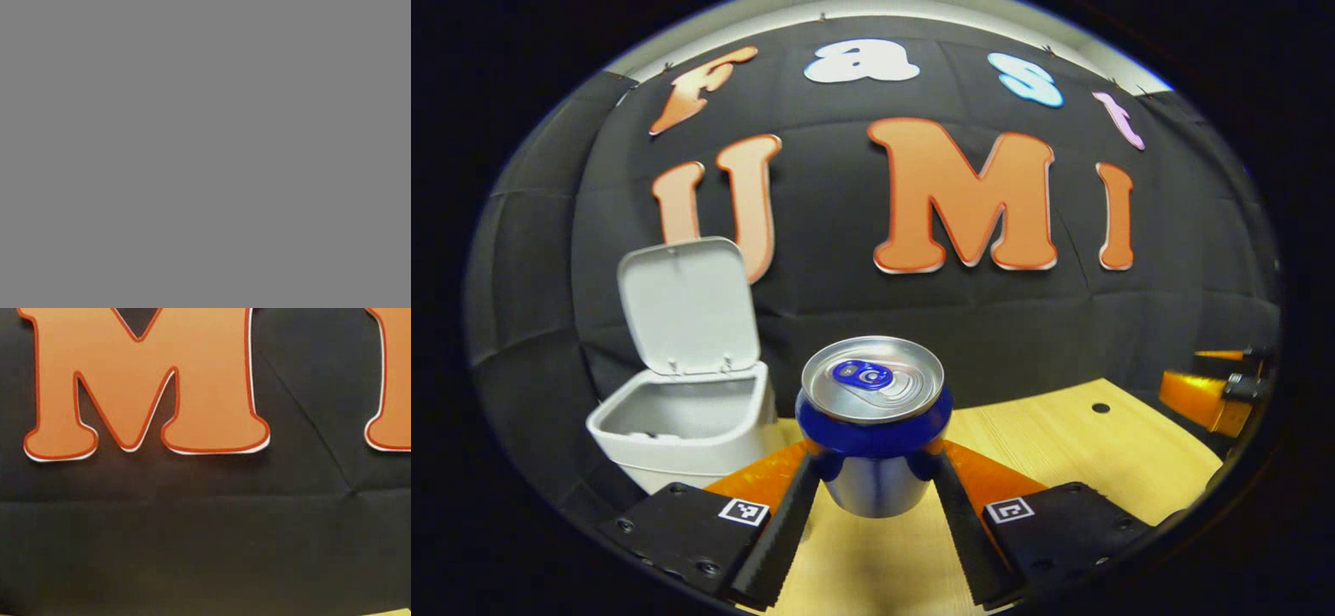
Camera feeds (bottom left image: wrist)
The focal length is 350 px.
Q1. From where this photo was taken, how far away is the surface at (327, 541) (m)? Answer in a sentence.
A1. The distance between the lens and the surface at (327, 541) is 0.549 m.

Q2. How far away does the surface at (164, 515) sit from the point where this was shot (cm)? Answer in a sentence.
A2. The depth of the surface at (164, 515) is 52.5 cm.

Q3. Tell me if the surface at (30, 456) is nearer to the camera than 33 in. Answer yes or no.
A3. Yes.

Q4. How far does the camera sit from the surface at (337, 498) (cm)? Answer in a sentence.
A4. The distance between the lens and the surface at (337, 498) is 53.0 cm.

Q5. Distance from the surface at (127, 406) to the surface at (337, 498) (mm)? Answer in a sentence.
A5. The actual distance between the surface at (337, 498) and the surface at (127, 406) is close to 364 mm.

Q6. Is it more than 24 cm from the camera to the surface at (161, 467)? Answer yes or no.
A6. Yes.

